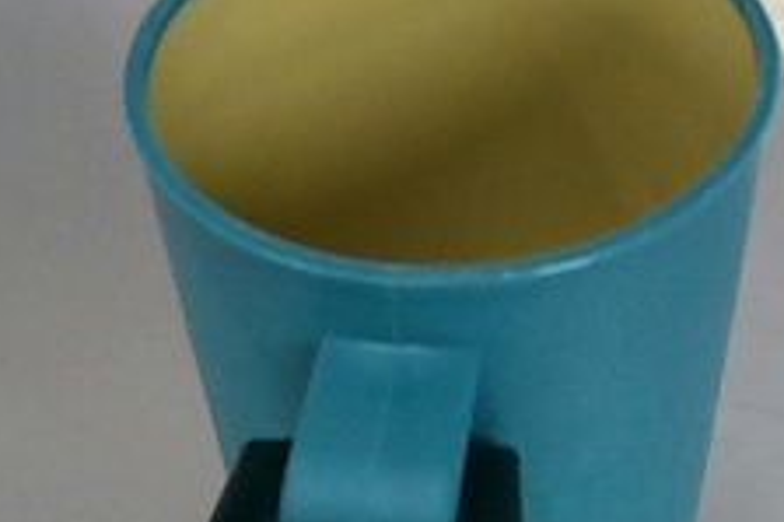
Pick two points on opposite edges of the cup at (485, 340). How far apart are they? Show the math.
True span ≈ 6.9 cm
Edges: (211, 416), (737, 272)
Apparent span = sqrt((737 - 211)^2 + (416 - 272)^2) = 545 px
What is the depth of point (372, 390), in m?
0.144
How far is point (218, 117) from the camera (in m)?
0.201
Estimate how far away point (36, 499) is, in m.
0.477
